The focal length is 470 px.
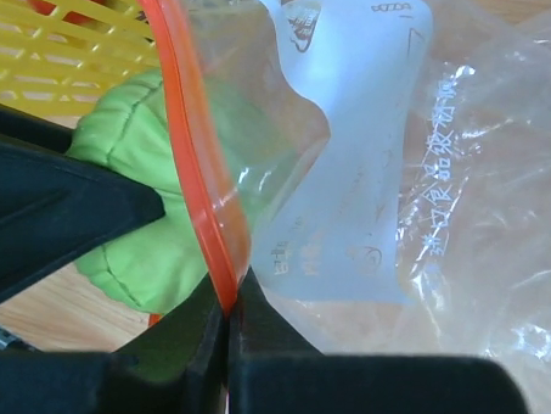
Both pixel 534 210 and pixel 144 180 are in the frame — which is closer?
pixel 144 180

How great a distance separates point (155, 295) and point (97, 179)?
4.7 cm

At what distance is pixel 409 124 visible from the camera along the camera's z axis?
1.110 ft

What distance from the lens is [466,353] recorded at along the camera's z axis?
339 millimetres

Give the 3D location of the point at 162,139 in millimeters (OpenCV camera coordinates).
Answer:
(-39, -23, 161)

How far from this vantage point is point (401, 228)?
13.47 inches

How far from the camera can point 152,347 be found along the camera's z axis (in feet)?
0.262

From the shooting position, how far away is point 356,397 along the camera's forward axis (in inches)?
1.25

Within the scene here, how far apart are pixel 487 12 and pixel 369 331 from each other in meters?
0.241

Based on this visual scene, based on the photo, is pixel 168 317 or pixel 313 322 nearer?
pixel 168 317

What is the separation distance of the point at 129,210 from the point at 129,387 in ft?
0.443

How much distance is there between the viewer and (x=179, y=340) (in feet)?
0.275

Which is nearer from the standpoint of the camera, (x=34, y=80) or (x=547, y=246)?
(x=34, y=80)

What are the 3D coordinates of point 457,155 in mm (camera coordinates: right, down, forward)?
(126, -36, 333)

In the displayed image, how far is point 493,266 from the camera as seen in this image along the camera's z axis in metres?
0.330

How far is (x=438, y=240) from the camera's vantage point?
340 millimetres

